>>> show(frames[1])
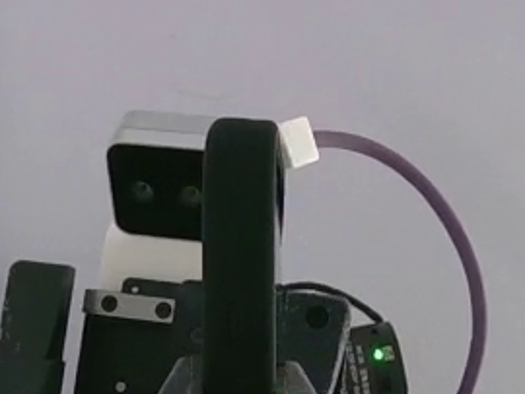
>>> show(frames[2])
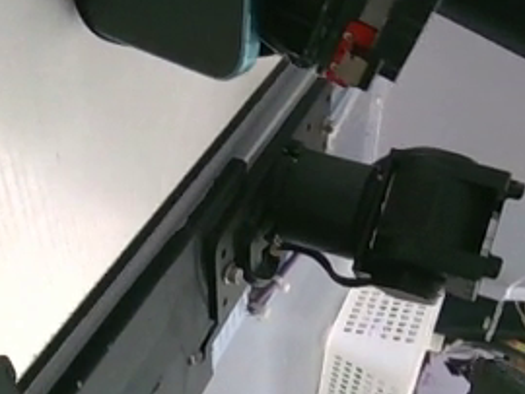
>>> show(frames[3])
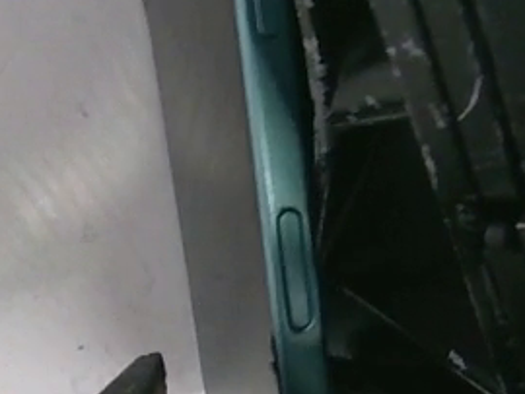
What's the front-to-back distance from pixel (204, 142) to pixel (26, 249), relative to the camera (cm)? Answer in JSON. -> {"answer_cm": 3.3}
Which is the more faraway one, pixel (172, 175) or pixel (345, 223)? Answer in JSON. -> {"answer": "pixel (172, 175)"}
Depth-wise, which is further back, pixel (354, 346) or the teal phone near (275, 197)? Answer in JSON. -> {"answer": "pixel (354, 346)"}
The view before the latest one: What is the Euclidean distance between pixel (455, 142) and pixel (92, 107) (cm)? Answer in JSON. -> {"answer_cm": 56.0}
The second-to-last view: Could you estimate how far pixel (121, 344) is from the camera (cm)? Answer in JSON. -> {"answer_cm": 35.2}
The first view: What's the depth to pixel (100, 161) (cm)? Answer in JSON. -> {"answer_cm": 74.3}
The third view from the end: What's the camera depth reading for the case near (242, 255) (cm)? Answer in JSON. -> {"answer_cm": 11.7}
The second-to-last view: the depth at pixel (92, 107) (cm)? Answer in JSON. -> {"answer_cm": 28.6}
